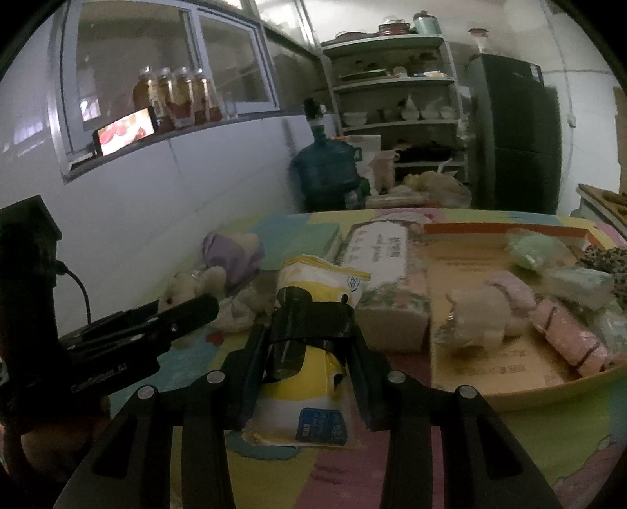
Measured from the camera, the green box @ (x=306, y=239) is 24 centimetres away.
In this image, the depth of the plush pig @ (x=482, y=317) is roughly 14 centimetres.
From the yellow-and-white soft pack @ (x=314, y=376) to the floral tissue pack @ (x=380, y=266) it is 12 centimetres.
Of the yellow-and-white soft pack @ (x=314, y=376) and the floral tissue pack @ (x=380, y=266), the one sitting further away is the floral tissue pack.
Along the camera's viewing axis, point (x=236, y=451) is 13 centimetres out.
Point (x=454, y=85) is at a depth of 115 centimetres.
Comparing point (x=166, y=111) with point (x=444, y=194), the object at greater depth is point (x=444, y=194).
